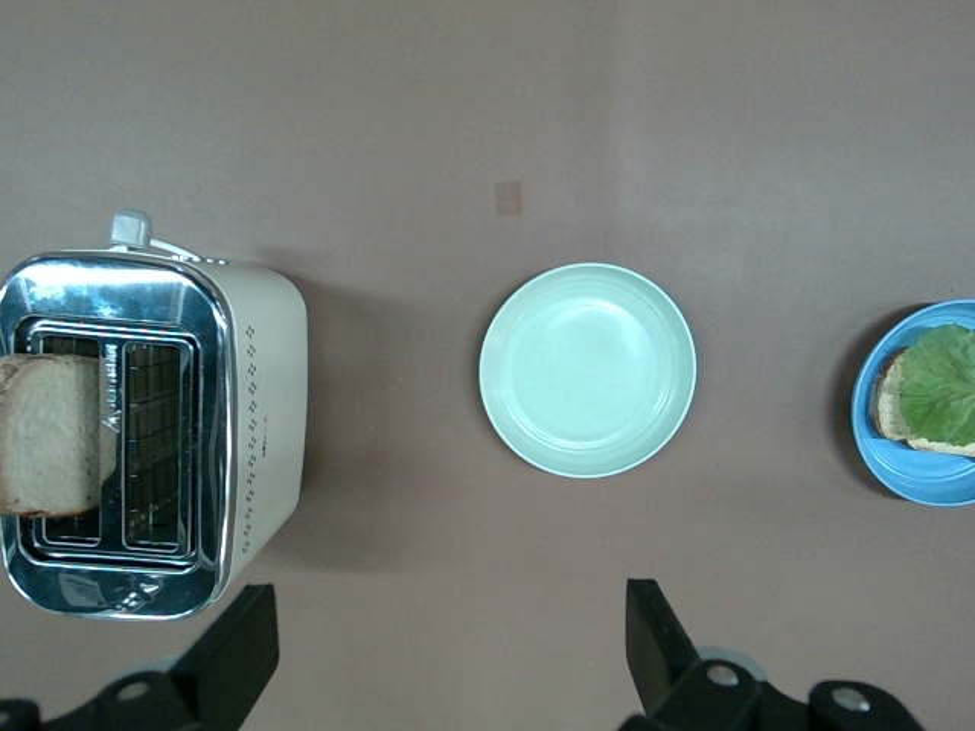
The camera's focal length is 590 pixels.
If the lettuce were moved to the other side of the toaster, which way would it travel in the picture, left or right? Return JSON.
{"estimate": "left"}

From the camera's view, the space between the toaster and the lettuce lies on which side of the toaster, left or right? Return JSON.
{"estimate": "right"}

